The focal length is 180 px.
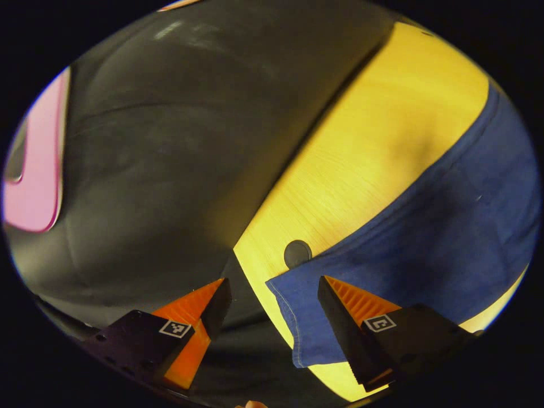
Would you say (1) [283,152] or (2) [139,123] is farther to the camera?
(1) [283,152]

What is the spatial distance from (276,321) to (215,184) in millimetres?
307

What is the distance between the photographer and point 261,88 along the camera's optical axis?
0.172 m

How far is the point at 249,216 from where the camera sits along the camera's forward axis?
13.38 inches

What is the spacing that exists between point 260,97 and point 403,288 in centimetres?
30.4

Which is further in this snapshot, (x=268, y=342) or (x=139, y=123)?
(x=268, y=342)

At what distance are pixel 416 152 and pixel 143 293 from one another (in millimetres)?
575

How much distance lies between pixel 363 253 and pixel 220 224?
23.3 cm

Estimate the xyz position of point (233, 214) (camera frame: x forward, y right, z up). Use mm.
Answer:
(309, -66, -21)

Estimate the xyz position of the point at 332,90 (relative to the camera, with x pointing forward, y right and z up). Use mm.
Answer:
(224, 97, 206)

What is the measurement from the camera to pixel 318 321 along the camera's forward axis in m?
0.210

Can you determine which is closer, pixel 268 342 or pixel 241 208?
pixel 241 208

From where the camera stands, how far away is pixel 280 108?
0.206m

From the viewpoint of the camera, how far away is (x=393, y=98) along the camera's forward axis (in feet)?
0.615

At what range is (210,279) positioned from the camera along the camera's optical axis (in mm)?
404

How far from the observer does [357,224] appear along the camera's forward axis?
0.217 m

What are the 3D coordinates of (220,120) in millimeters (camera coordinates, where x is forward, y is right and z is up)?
(181, -58, 108)

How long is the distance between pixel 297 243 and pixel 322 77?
0.294 meters

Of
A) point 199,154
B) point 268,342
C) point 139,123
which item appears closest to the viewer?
point 139,123

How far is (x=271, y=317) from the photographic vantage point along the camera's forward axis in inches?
11.65

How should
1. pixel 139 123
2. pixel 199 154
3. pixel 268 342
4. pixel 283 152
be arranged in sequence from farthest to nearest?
pixel 268 342
pixel 283 152
pixel 199 154
pixel 139 123

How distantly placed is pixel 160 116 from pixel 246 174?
0.502 feet

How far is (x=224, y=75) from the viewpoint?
0.141 metres
